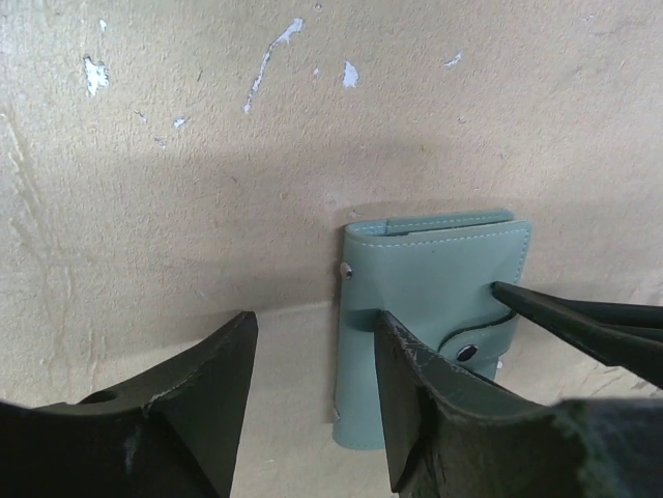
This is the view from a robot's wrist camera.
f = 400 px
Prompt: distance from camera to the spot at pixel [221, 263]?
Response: It's about 13.8 centimetres away.

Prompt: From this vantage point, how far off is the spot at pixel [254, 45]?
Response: That's 11.3 centimetres.

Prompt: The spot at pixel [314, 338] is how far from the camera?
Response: Somewhere near 16.5 centimetres.

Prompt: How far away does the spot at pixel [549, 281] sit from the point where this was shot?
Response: It's 19.6 centimetres away.

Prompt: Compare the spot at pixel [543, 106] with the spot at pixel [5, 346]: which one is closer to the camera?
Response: The spot at pixel [5, 346] is closer.

